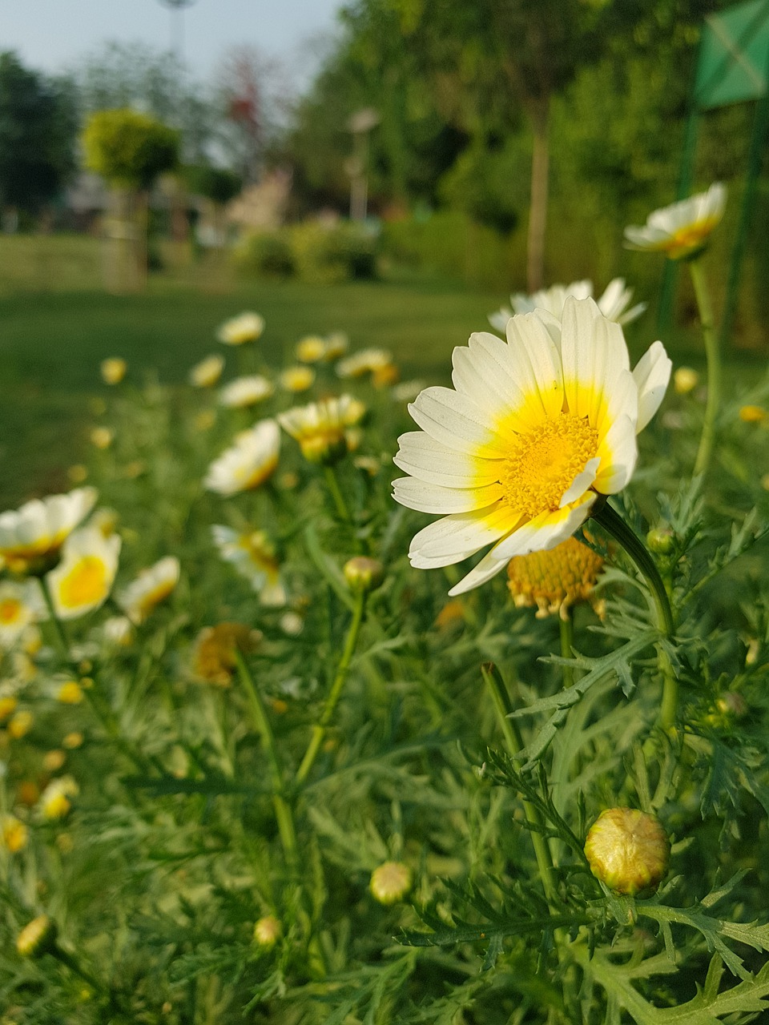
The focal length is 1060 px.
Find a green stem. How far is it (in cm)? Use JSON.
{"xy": [513, 750], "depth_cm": 21.2}
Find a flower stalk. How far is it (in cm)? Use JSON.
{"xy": [658, 599], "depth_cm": 19.2}
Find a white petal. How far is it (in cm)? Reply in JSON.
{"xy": [443, 496], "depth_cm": 20.3}
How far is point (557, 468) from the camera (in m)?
0.194
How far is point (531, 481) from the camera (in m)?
0.197
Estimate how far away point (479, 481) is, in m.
0.206
